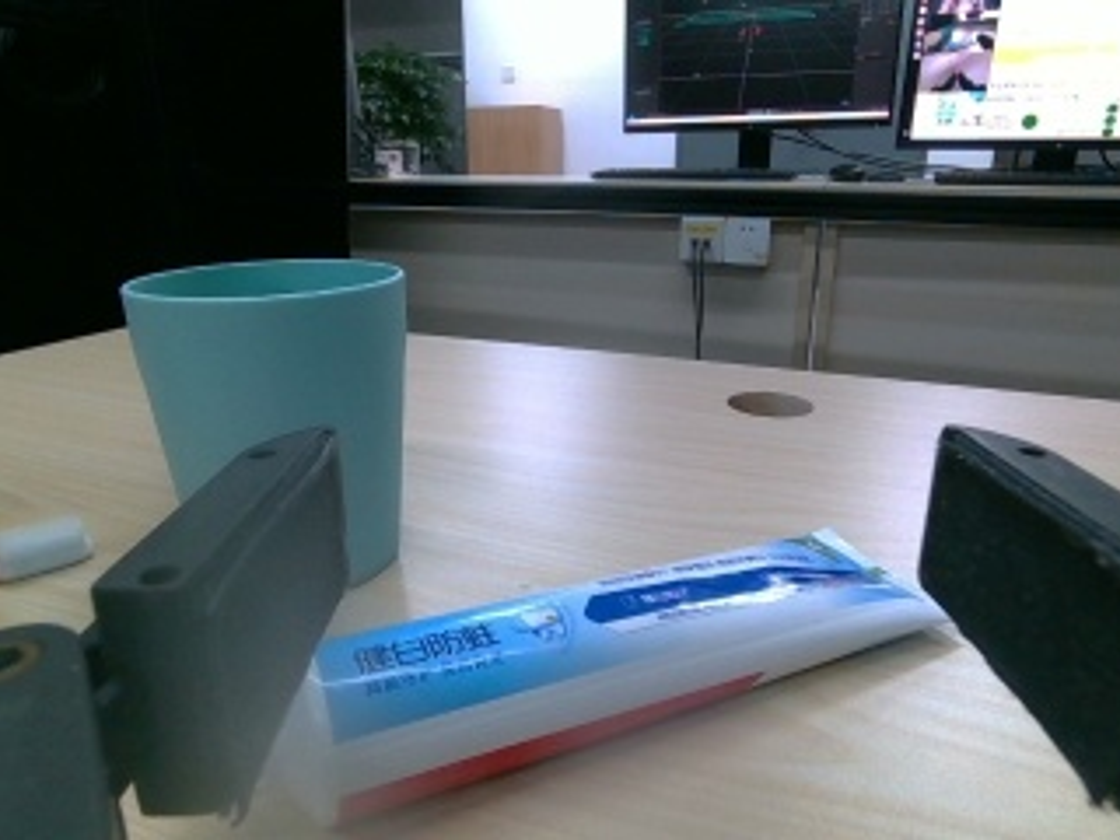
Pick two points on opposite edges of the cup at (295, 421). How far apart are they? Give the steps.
Physical size ≈ 7.2 cm
Edges: (155, 421), (400, 421)
Apparent size = 400 - 155 = 245 px
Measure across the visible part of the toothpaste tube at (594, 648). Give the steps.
Physical size ≈ 3.4 cm
Edges: (576, 590), (620, 730)
Apparent size = sqrt((620 - 576)^2 + (730 - 590)^2) = 147 px
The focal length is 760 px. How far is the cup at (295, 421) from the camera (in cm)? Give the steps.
Depth = focal length * physical size / apparent size = 760 * 7.2 / 245 = 22.3 cm
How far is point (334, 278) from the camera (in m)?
0.28
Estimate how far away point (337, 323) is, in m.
0.22
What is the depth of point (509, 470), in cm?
35.2
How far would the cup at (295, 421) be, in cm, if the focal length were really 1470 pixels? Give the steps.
Depth = focal length * physical size / apparent size = 1470 * 7.2 / 245 = 43.2 cm
